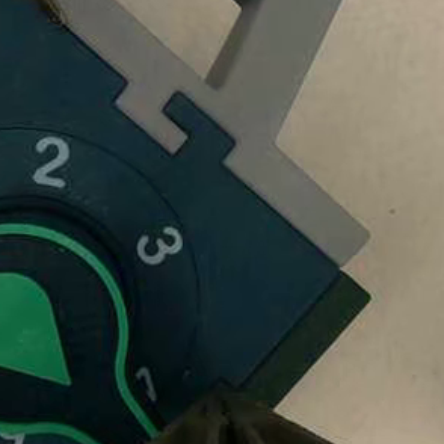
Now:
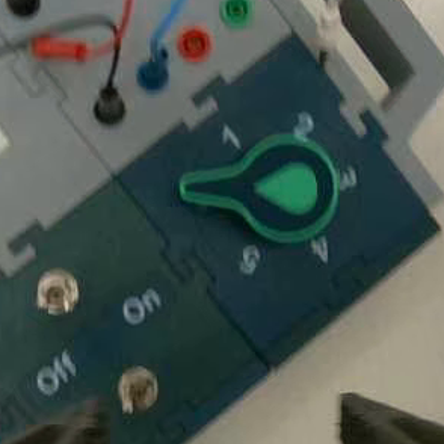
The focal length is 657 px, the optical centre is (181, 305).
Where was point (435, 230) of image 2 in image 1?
[364, 297]
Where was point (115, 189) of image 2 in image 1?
out of view
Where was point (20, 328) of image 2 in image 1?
out of view
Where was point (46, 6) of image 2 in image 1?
out of view
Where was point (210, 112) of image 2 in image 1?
out of view
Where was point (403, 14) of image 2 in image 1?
out of view
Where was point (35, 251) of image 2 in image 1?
out of view
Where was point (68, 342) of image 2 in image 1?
out of view
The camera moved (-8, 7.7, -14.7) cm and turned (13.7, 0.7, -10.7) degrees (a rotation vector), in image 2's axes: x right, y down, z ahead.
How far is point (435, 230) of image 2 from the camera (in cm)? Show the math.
In image 1: (364, 297)
Lens distortion: small
Without the rotation = (364, 297) rotated by (-13.7, -0.7, 10.7) degrees = (344, 490)
Disparity in y = 490 - 230 = 260 px
Pixels from centre = 490 - 305 = 185 px
Depth = (focal length × move down - pixels from centre × move ahead) / disparity = (657 × 7.7 - 185 × (-14.7)) / 260 = (5058.9 - (-2719.5)) / 260 = 7778.4 / 260 = 29.9 cm
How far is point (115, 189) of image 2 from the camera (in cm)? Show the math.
In image 1: out of view, so can't triangulate
Depth by eye ≈ 28.2 cm
